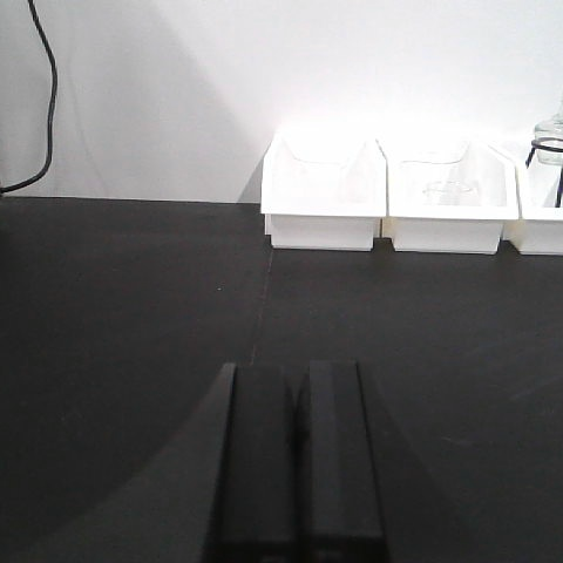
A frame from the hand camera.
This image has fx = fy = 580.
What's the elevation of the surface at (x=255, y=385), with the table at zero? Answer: About 8.0 in
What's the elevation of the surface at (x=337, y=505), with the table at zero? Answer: About 8.1 in
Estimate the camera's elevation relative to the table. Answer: About 10.4 in
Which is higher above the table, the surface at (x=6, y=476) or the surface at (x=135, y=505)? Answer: The surface at (x=135, y=505)
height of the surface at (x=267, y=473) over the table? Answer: About 8.0 in
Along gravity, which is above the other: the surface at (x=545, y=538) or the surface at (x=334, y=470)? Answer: The surface at (x=334, y=470)
